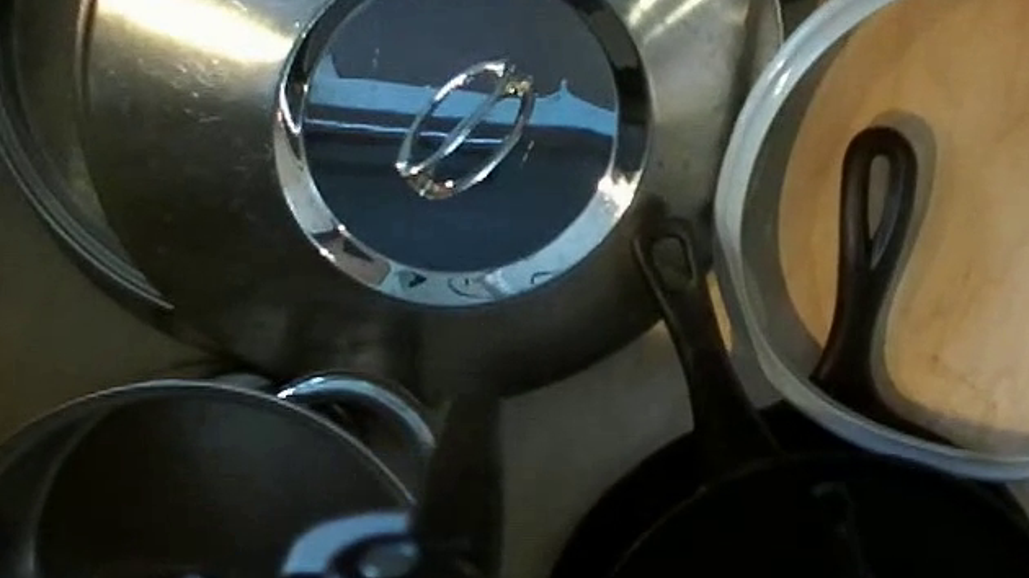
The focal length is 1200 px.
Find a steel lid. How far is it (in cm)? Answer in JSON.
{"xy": [432, 2], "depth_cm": 29.5}
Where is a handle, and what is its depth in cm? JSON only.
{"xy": [737, 443], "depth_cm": 30.8}
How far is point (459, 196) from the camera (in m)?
0.307
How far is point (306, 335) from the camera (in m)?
0.317
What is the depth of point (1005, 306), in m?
0.352
